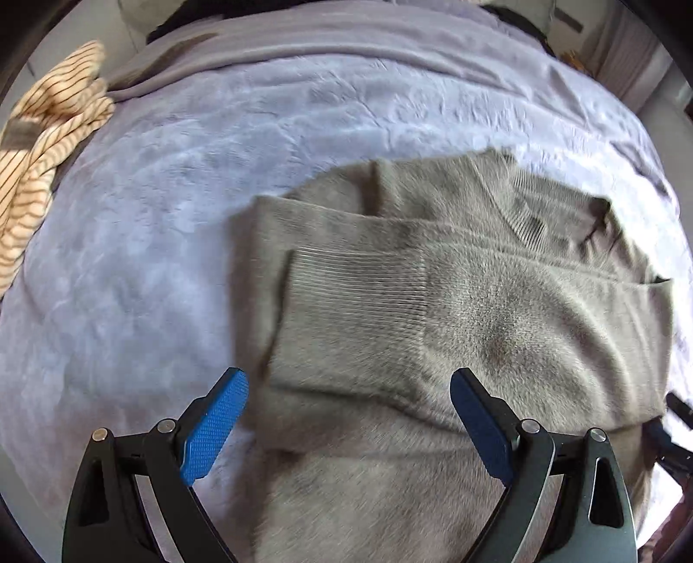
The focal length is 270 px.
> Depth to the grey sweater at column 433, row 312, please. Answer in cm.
13.9
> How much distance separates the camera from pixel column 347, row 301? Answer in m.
0.137
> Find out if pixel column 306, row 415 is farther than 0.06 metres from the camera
yes
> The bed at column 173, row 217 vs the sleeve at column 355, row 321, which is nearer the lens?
sleeve
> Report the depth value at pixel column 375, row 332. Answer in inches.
5.3
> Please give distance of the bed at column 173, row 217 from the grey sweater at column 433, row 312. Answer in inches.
8.1
